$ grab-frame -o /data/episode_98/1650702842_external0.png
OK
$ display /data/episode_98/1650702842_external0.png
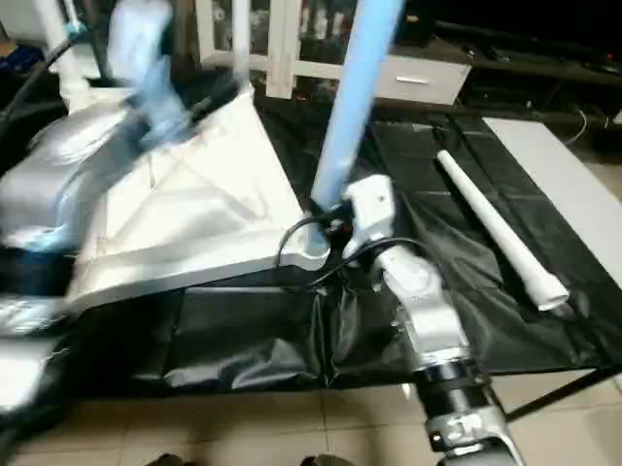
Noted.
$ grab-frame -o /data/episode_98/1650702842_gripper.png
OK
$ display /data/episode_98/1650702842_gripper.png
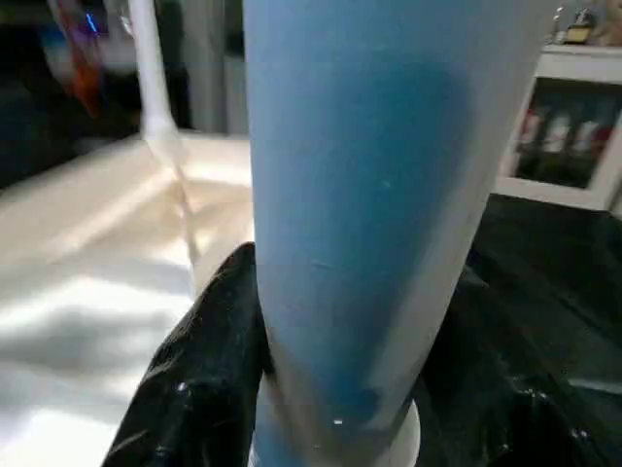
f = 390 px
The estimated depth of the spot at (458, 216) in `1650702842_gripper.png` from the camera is 6.1 cm.
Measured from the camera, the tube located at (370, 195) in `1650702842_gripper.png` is 5.6 cm away.
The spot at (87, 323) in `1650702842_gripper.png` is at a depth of 26.0 cm.
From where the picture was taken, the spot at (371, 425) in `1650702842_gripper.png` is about 8.6 cm away.
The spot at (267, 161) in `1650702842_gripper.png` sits 6.2 cm from the camera.
